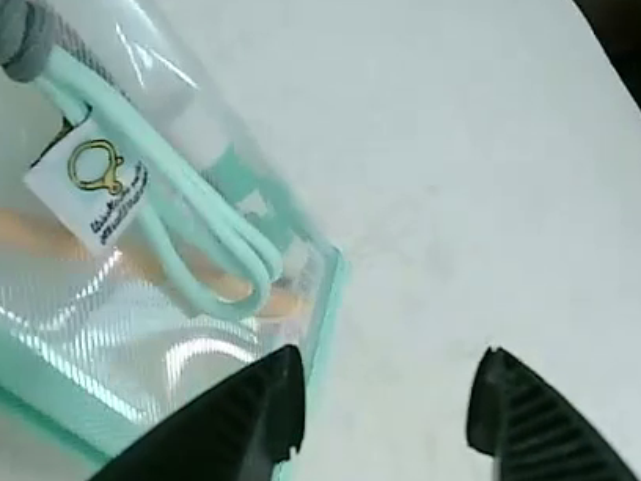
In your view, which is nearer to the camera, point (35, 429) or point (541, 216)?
point (35, 429)

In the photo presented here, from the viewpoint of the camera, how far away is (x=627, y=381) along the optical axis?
0.371 meters

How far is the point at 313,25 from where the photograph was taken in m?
0.393

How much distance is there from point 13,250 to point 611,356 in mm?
296

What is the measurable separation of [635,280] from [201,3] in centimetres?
28.9

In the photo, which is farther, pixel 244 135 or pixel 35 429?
pixel 244 135

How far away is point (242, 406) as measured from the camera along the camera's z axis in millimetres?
116

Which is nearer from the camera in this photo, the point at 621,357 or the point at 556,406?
the point at 556,406

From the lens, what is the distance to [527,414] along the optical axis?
111 mm

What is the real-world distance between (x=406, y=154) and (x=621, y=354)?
160 mm

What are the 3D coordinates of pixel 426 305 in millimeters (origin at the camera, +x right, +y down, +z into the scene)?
(51, 31, 336)

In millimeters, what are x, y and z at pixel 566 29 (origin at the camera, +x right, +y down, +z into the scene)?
(181, -155, 518)

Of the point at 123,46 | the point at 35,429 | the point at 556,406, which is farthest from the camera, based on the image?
the point at 123,46

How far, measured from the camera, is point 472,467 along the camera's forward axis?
30.4 cm

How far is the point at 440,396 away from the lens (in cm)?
31.4

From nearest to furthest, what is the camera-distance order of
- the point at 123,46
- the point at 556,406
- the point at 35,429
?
the point at 556,406 → the point at 35,429 → the point at 123,46

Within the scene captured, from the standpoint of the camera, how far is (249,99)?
1.139 feet

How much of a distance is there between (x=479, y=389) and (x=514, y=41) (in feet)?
1.319

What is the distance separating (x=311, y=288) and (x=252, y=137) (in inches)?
3.15

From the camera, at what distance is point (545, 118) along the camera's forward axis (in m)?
0.452

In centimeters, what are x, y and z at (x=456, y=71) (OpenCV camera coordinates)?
(8.3, -10.3, 43.3)

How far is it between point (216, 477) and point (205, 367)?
0.176 metres

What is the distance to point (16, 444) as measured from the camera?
232 mm
